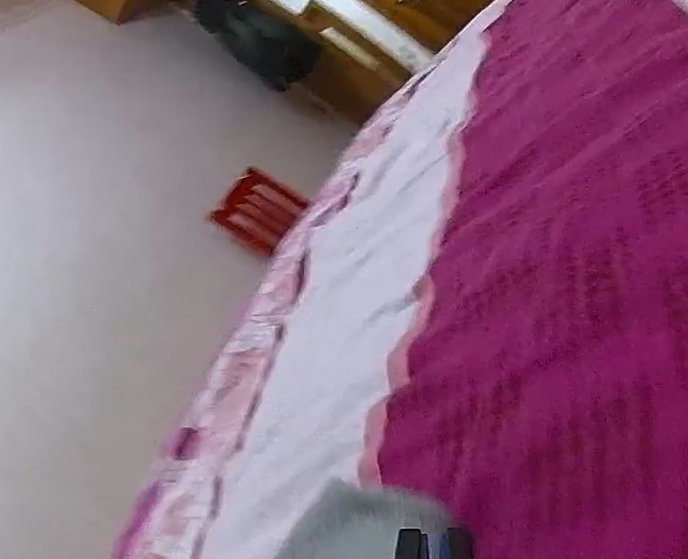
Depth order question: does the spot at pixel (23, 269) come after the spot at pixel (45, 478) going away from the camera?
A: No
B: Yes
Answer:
B
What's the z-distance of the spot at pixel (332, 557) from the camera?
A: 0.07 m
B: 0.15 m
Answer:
B
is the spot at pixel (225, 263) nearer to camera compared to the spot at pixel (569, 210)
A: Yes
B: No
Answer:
B
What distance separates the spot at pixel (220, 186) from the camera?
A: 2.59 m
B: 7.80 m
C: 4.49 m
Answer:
A
